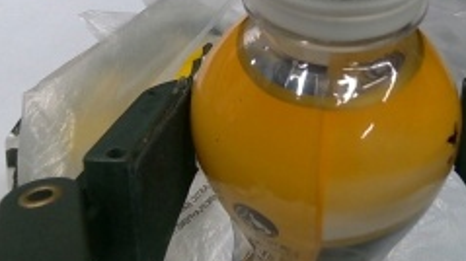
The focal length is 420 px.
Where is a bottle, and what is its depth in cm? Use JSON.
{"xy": [324, 96], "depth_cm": 6.9}
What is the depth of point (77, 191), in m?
0.066
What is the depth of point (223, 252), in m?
0.186
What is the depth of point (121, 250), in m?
0.067
